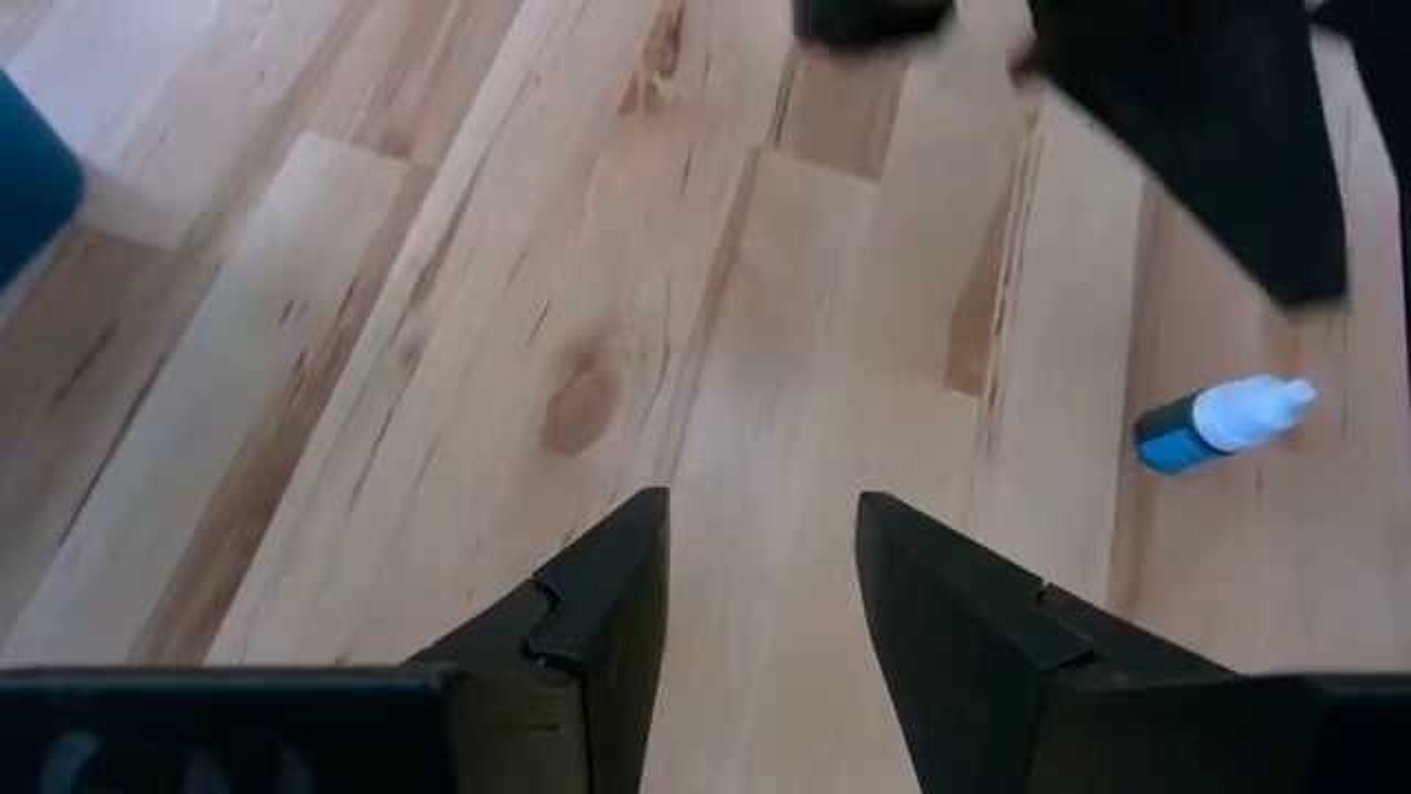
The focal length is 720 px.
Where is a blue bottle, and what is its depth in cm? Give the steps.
Position in the image: (1222, 420)
Opposite edges: (1137, 450), (1312, 390)
Apparent span = √((1312 - 1137)² + (450 - 390)²) = 185 px
Real span ≈ 4.7 cm
Depth = focal length · real span / apparent span = 720 · 4.7 / 185 = 18.3 cm
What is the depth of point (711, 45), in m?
0.243
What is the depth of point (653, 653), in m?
0.089
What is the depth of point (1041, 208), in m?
0.236
